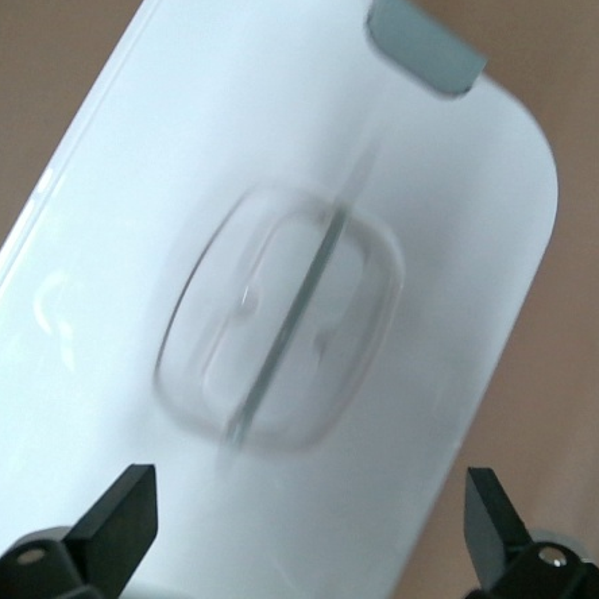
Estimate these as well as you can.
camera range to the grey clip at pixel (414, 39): 26.4 cm
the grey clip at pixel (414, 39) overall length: 6.4 cm
